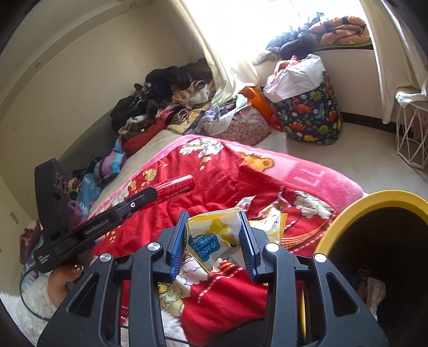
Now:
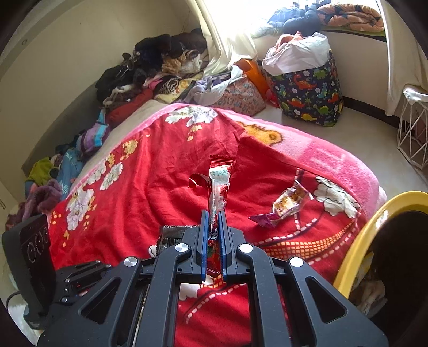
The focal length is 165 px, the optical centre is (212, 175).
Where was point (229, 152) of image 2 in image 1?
[232, 178]
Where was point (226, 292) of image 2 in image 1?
[229, 276]
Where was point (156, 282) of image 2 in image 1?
on the gripper
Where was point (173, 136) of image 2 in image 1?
[187, 166]
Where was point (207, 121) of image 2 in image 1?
[215, 153]
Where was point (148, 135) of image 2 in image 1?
[165, 164]
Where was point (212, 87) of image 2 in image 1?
[220, 117]
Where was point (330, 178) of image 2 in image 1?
[307, 191]
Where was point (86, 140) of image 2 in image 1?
[104, 167]
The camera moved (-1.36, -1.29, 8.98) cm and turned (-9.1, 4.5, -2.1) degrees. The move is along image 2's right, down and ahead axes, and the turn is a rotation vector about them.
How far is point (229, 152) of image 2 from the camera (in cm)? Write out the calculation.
In image 1: (232, 178)
Lens distortion: small
Corrected for the turn = (232, 178) rotated by (9.1, -4.5, 2.1) degrees = (219, 152)
Disparity in x = 219 − 229 = -10 px
Pixels from centre = 219 − 212 = 7 px
Depth = (focal length × move right − pixels from centre × move ahead) / disparity = (165 × (-1.36) − 7 × 8.98) / (-10) = (-224.4 − 62.86) / (-10) = -287.26 / (-10) = 28.7 cm
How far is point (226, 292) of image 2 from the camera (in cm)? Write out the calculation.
In image 1: (229, 276)
Lens distortion: too large to triangulate
Estimated depth ≈ 15.1 cm
